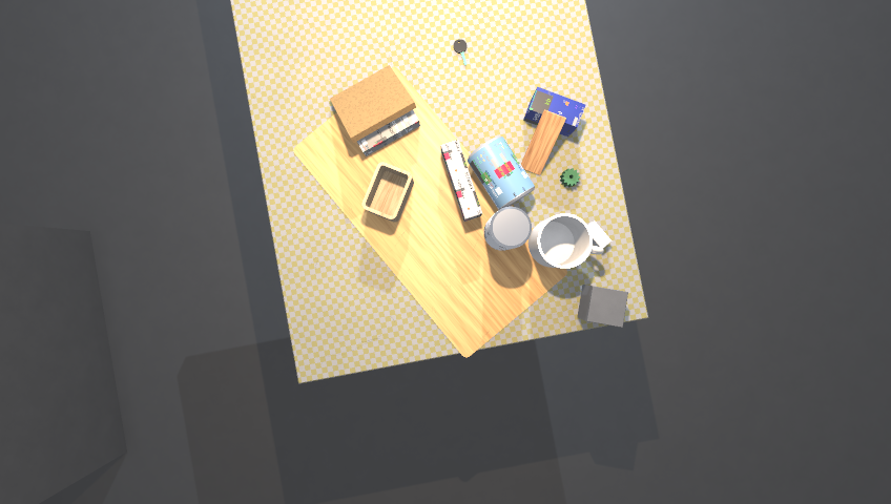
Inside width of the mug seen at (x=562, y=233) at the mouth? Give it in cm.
8.1 centimeters.
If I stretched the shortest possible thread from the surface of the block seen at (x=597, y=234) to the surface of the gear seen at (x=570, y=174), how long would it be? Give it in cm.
7.3 centimeters.
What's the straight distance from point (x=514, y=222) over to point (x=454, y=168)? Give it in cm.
15.3 centimeters.
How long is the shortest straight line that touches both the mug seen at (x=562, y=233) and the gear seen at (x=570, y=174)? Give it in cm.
6.2 centimeters.
